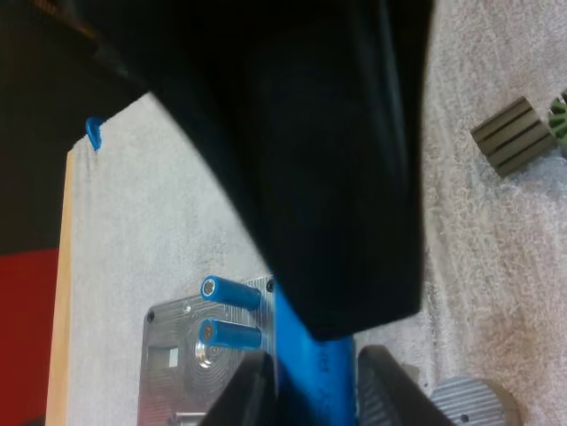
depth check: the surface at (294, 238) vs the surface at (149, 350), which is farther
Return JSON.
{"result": "surface at (149, 350)"}
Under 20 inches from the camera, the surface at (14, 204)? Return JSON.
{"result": false}
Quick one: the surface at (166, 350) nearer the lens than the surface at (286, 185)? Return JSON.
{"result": false}
